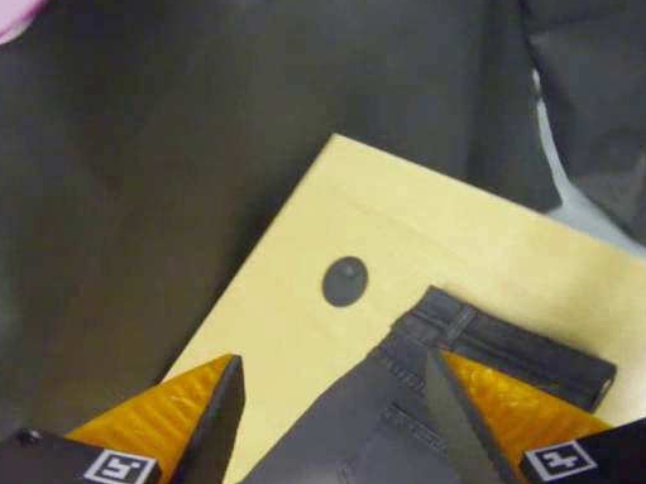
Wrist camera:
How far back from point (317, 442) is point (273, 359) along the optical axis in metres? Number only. 0.072
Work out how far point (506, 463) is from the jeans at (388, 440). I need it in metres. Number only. 0.236
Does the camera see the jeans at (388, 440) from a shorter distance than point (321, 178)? Yes
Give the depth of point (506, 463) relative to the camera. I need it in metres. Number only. 0.075
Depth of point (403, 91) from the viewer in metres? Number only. 0.472
